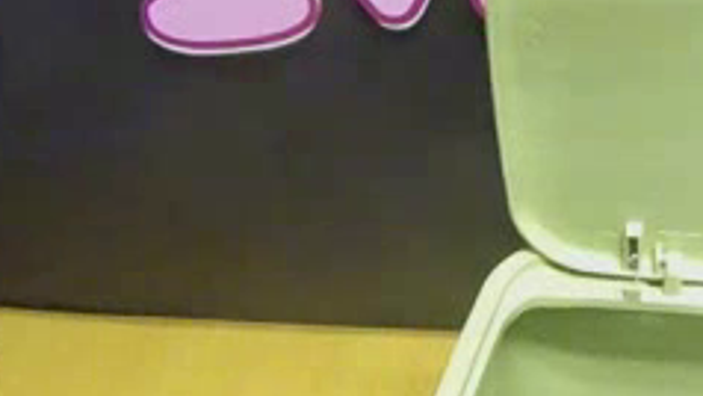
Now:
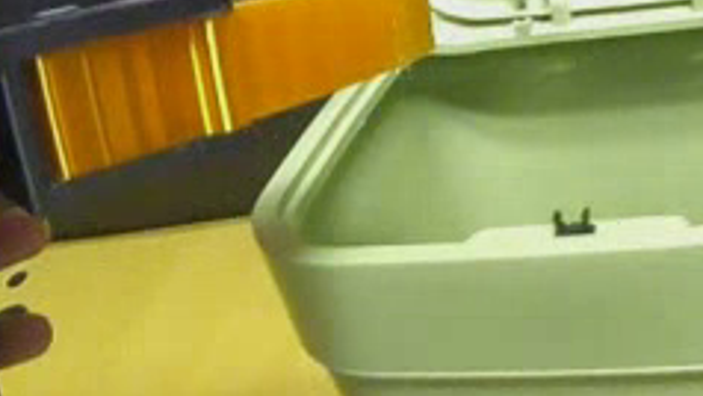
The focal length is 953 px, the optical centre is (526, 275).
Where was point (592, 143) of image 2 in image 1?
[659, 393]
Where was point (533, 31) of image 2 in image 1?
[641, 295]
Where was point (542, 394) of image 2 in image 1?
out of view
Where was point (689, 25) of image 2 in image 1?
out of view
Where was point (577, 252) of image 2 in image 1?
out of view
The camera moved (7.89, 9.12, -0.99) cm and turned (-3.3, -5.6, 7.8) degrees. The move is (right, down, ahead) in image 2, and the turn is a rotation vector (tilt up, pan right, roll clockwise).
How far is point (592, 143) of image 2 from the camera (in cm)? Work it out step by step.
In image 1: (659, 393)
Lens distortion: too large to triangulate
Depth by eye ≈ 43.5 cm
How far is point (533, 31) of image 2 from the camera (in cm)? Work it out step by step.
In image 1: (641, 295)
Lens distortion: too large to triangulate
Depth by eye ≈ 38.5 cm
